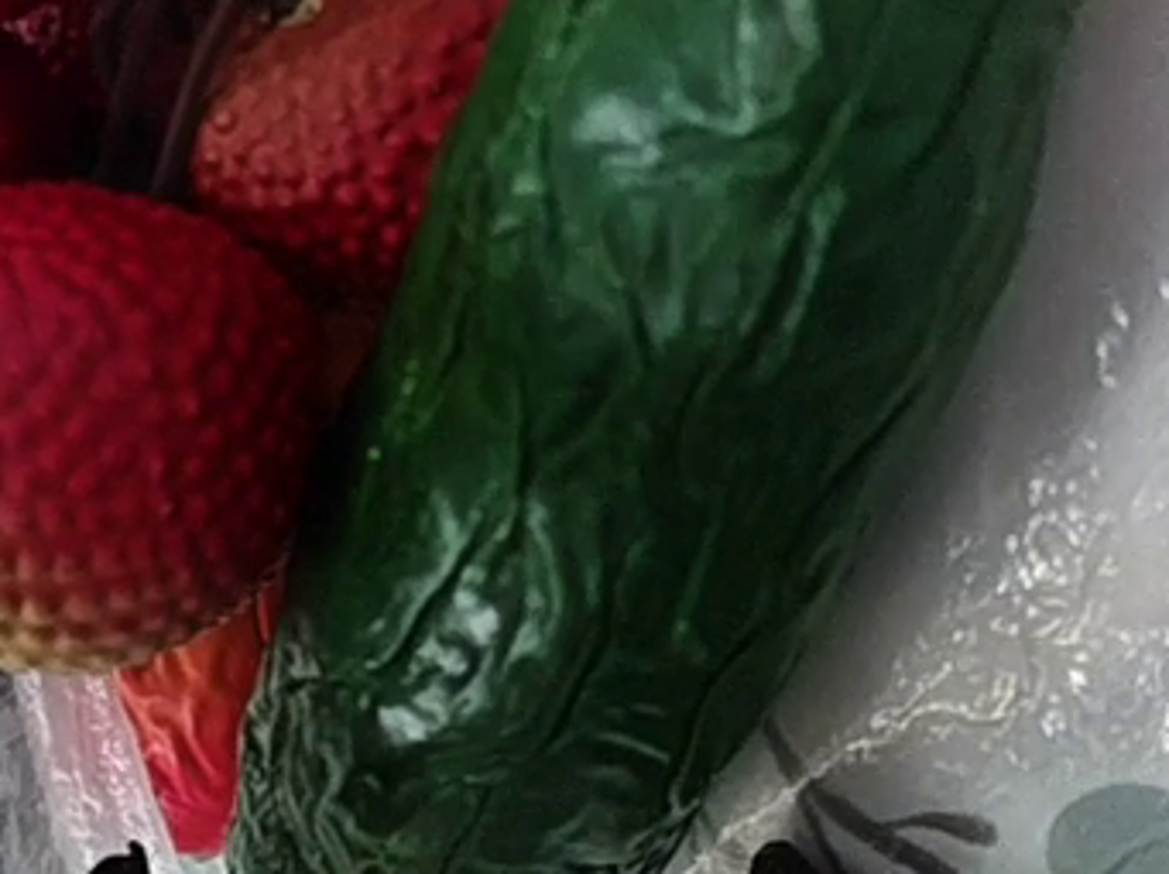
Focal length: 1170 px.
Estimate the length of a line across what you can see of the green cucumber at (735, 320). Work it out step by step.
Physical span ≈ 3.2 cm
Edge pixels: (433, 185), (928, 407)
Apparent span = sqrt((928 - 433)^2 + (407 - 185)^2) = 543 px
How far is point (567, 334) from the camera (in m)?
0.062
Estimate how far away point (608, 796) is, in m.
0.074
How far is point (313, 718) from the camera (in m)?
0.081
